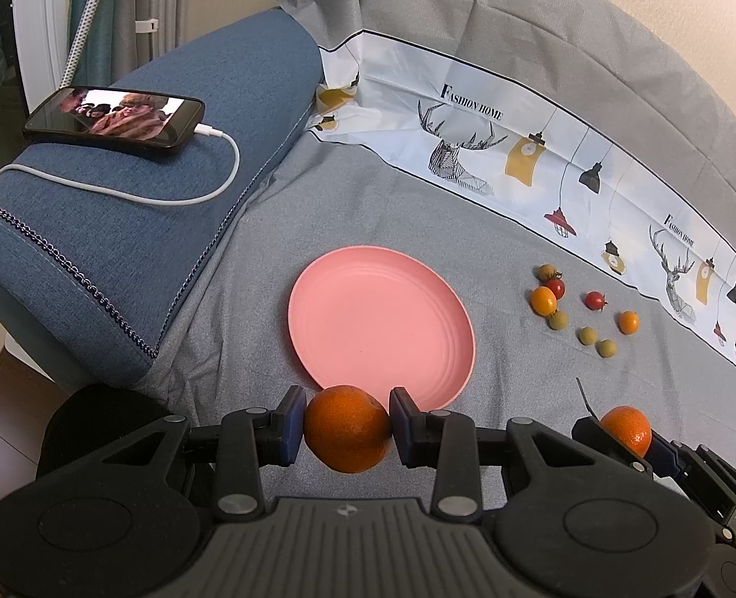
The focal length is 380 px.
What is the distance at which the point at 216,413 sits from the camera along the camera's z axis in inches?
11.12

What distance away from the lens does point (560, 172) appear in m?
0.656

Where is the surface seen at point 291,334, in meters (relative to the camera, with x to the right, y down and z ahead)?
(-0.067, 0.031, 0.324)

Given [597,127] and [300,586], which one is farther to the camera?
[597,127]

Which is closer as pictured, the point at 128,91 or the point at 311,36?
the point at 128,91

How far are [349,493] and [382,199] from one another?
0.375 metres

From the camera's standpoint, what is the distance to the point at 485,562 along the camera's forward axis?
0.045 m

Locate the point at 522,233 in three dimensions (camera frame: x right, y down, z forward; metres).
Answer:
(0.251, -0.107, 0.568)

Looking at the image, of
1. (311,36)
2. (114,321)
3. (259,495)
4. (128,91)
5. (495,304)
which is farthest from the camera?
(311,36)

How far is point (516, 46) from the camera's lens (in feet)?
1.675

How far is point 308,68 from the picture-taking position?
1.546 ft

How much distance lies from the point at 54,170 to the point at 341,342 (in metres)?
0.297

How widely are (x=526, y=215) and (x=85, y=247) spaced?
62.4cm

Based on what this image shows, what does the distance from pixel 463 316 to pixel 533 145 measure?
44.0cm

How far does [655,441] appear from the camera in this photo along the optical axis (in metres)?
0.148

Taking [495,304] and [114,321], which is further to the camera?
[495,304]

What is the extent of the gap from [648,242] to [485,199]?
17.70 inches

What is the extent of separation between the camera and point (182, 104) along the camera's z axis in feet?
0.832

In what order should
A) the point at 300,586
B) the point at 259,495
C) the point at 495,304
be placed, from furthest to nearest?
the point at 495,304 > the point at 259,495 > the point at 300,586

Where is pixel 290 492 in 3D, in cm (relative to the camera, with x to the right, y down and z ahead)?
(-6.2, 16.1, 27.6)

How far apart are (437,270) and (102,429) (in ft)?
1.316

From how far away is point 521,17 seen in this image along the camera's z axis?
1.556ft

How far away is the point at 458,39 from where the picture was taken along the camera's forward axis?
20.79 inches
